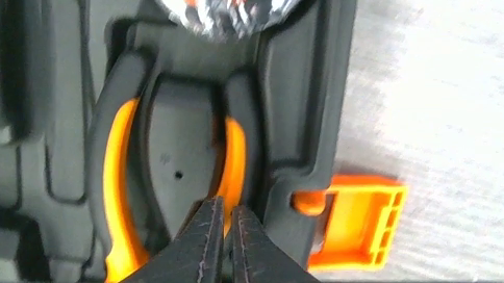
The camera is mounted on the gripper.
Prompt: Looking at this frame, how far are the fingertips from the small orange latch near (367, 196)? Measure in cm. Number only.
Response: 6.0

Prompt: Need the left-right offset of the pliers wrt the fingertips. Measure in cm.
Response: left 3.1

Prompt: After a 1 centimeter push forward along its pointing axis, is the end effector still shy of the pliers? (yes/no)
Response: yes

